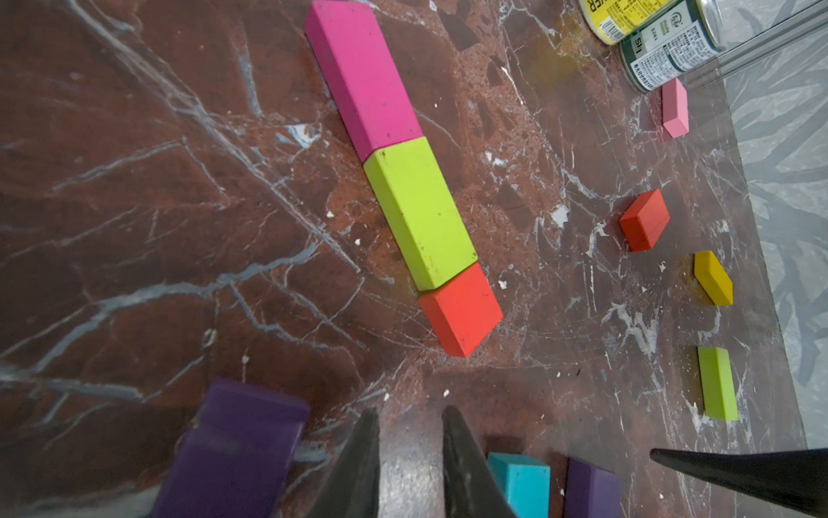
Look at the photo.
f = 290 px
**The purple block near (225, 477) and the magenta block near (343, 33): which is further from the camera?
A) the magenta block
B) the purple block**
A

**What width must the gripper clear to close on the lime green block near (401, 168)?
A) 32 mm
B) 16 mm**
A

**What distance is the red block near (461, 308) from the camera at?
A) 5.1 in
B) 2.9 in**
A

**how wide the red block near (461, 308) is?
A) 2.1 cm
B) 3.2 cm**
B

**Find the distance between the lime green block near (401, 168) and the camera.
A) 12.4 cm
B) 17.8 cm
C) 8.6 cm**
A

